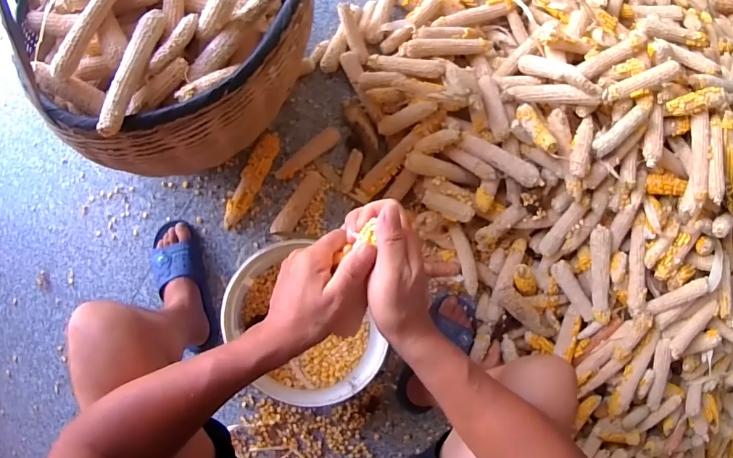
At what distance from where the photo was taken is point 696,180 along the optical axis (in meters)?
0.673

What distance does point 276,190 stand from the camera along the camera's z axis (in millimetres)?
918

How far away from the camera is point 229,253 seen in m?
0.891

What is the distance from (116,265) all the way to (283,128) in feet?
1.575

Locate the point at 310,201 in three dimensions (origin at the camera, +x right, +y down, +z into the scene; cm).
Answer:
(-11.7, -5.6, 92.8)

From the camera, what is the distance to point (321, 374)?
0.730m

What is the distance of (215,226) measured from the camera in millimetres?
889

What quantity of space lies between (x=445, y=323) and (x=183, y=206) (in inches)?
23.00

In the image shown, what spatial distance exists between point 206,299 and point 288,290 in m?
0.527

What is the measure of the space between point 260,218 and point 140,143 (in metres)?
0.408

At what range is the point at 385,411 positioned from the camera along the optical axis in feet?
2.842

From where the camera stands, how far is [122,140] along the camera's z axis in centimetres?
51.2

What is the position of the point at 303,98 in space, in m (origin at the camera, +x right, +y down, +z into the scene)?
(-0.149, -0.286, 0.969)

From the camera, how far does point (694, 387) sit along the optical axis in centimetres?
81.3

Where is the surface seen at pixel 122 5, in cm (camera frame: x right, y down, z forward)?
(-36.2, -28.7, 50.4)

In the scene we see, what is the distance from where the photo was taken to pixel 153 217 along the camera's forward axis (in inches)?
34.44

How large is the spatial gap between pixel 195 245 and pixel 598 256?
2.662 feet
